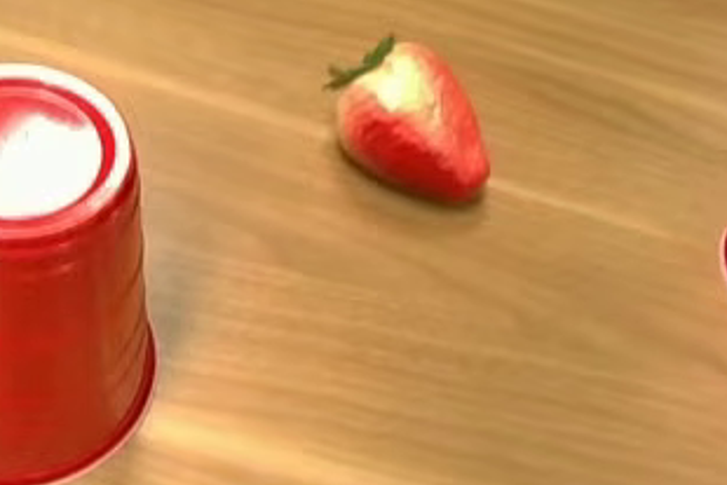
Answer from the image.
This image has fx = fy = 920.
Would you mind estimating how wide the strawberry is?
A) 5 inches
B) 2 inches
C) 3 inches
D) 7 inches
B) 2 inches
What's the distance from my viewpoint to the strawberry?
A) 60 inches
B) 30 inches
C) 8 inches
D) 15 inches
D) 15 inches
